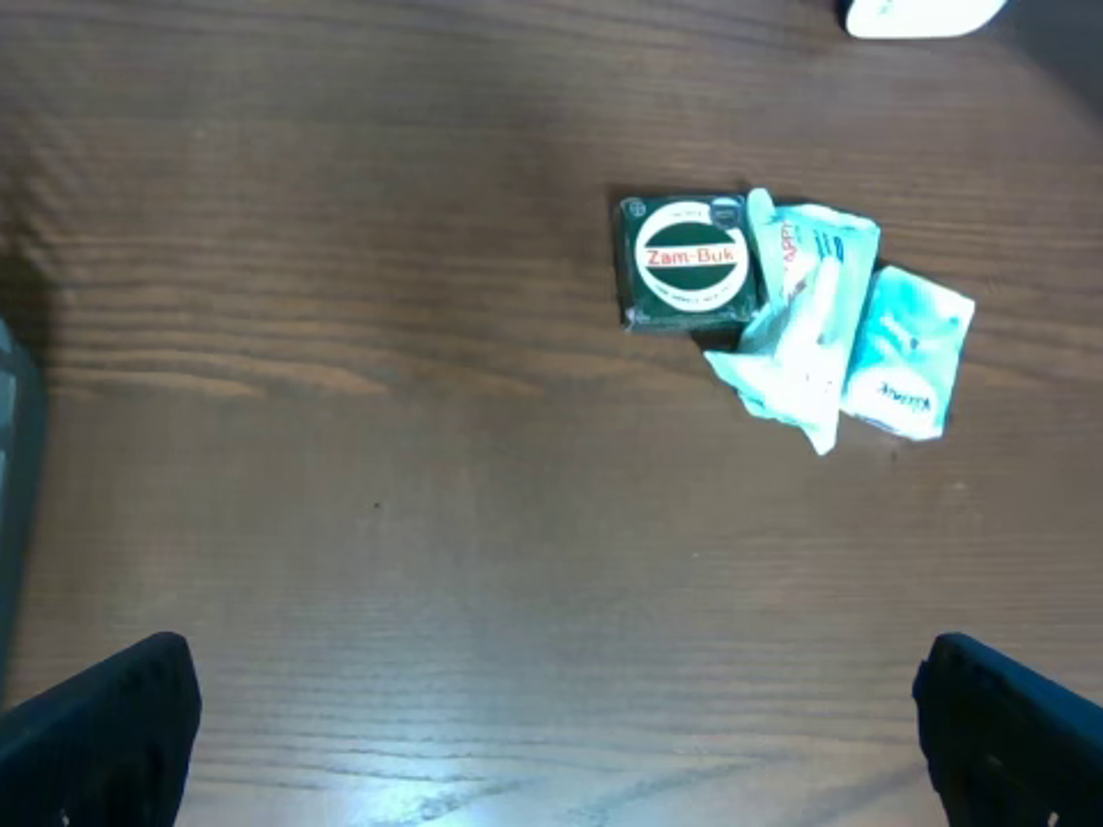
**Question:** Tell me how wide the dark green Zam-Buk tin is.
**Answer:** The dark green Zam-Buk tin: about 0.065 m.

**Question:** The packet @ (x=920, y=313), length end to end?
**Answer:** I make the packet @ (x=920, y=313) about 0.078 m.

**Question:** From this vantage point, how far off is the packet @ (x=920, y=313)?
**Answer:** Estimated at 0.364 m.

